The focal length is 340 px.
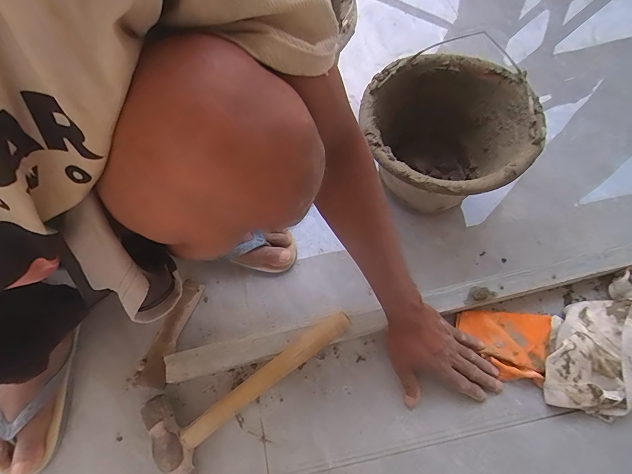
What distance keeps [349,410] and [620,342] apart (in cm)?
38.3

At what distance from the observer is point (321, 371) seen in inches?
19.98

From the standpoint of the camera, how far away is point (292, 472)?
0.45m

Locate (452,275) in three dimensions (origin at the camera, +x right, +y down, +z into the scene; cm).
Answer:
(21.5, 6.1, 54.3)

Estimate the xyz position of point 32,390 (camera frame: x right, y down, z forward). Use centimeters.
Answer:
(-37.4, 20.3, 45.3)

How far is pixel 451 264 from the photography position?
1.858 feet

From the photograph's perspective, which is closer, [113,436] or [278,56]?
[278,56]

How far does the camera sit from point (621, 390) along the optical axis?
44.8cm

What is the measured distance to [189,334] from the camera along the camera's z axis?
0.54 metres

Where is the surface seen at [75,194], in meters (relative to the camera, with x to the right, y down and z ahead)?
(-0.150, -0.027, 0.214)

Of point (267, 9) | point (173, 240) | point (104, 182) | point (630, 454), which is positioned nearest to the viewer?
point (267, 9)

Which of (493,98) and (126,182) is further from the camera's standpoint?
(493,98)

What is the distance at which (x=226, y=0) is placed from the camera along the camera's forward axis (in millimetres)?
176

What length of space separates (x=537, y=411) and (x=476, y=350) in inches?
4.25

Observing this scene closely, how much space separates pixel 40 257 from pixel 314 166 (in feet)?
0.67

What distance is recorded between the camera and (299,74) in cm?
21.8

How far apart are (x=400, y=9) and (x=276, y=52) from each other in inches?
34.65

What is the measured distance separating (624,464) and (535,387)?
0.417 ft

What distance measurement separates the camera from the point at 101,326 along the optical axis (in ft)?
1.76

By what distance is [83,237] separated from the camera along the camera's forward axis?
0.818 feet

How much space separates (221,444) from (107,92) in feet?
1.53

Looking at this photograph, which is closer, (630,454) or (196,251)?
(196,251)

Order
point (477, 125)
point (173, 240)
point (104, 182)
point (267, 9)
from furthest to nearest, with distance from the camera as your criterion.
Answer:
point (477, 125)
point (173, 240)
point (104, 182)
point (267, 9)
